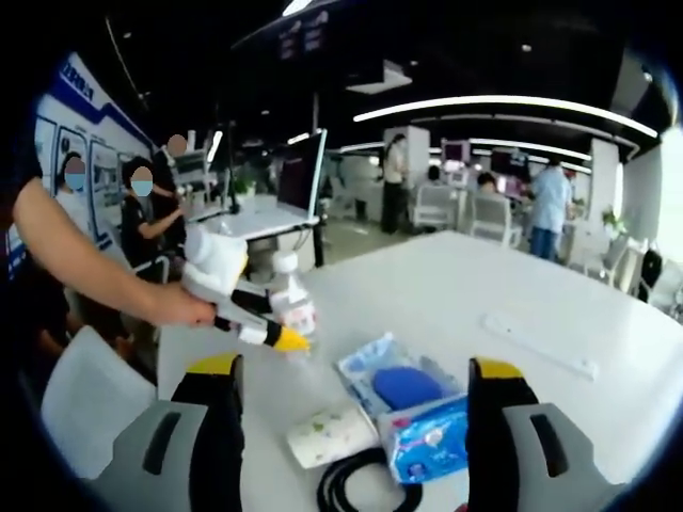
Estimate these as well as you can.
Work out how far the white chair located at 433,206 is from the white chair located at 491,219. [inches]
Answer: 37.9 inches.
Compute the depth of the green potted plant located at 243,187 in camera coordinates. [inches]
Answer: 101.1 inches.
